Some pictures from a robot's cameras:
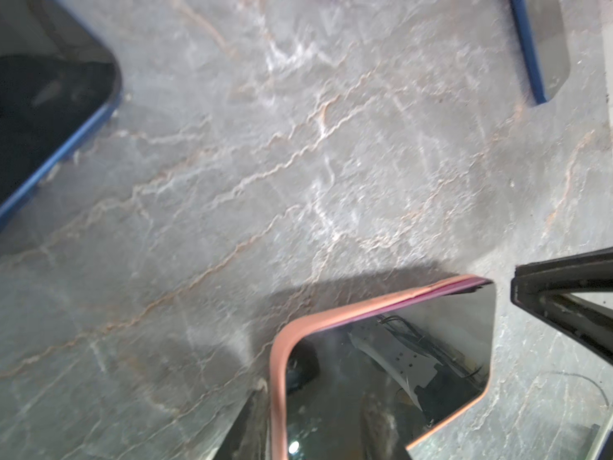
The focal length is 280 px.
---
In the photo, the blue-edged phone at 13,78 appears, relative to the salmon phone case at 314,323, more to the left.
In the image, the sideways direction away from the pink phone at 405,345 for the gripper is left.
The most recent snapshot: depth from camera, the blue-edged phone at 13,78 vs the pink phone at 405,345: closer
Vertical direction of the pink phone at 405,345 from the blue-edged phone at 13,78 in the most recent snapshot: down
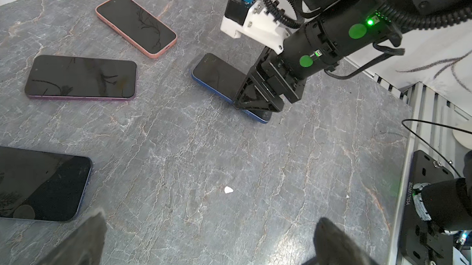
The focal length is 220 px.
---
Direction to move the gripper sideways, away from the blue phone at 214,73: left.
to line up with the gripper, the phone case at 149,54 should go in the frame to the right.
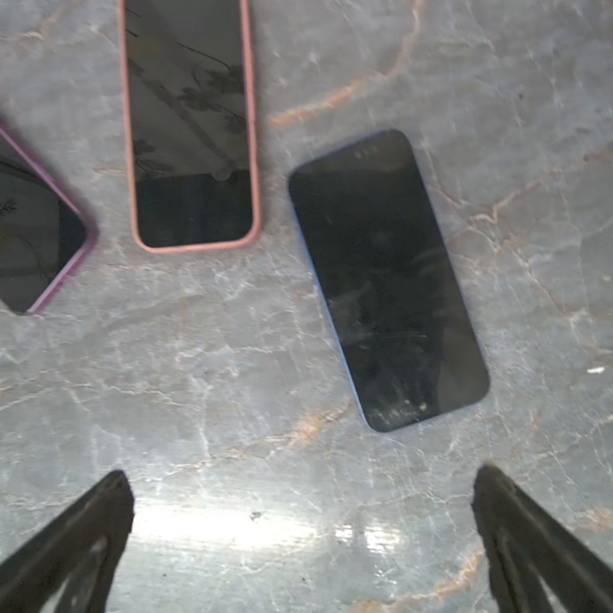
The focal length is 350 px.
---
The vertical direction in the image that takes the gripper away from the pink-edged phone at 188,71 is down.
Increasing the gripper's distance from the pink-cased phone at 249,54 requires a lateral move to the right.
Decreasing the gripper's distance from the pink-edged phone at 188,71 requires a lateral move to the left.
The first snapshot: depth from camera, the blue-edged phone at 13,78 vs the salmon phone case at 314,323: closer
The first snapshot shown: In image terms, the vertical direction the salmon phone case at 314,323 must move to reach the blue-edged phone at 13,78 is up.
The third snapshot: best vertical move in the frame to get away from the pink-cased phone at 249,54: down
